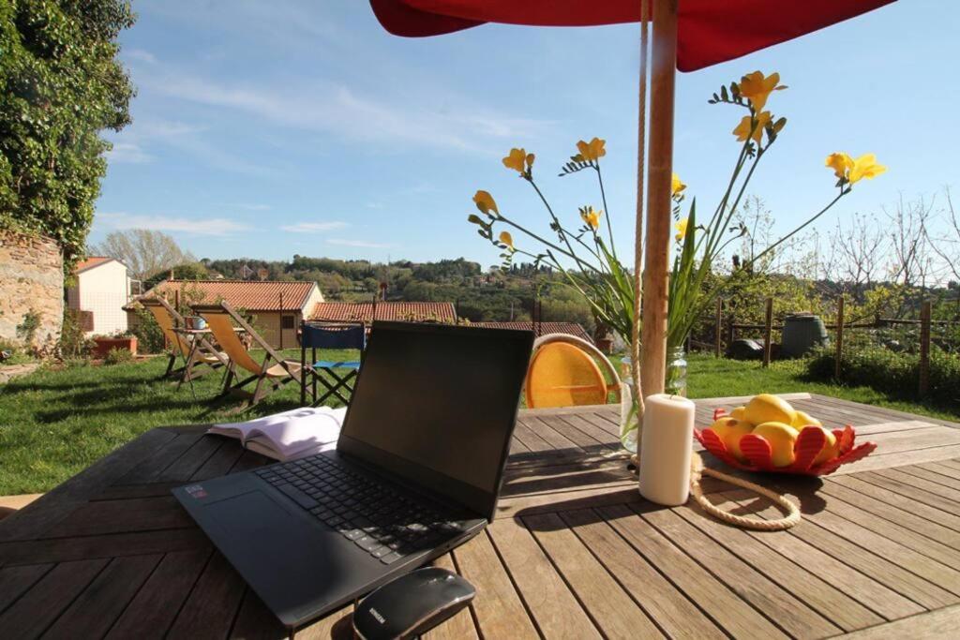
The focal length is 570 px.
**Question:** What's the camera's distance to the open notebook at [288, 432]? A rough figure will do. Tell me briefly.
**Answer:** Around 33in.

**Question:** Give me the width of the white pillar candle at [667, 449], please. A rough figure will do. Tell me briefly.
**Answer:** I'd say 2in.

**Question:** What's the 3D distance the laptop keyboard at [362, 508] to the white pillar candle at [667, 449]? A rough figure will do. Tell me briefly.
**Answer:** It's about 14in.

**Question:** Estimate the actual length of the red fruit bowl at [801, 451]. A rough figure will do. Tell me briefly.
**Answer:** around 9in

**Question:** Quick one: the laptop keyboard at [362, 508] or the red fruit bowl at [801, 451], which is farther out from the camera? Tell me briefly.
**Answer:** The red fruit bowl is further.

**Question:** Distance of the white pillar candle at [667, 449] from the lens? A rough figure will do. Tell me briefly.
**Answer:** Roughly 26in.

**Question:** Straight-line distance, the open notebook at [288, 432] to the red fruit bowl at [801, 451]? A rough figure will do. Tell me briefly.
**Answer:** roughly 28in

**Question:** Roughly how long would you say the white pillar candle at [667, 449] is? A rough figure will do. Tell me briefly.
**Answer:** I'd guess 5in.

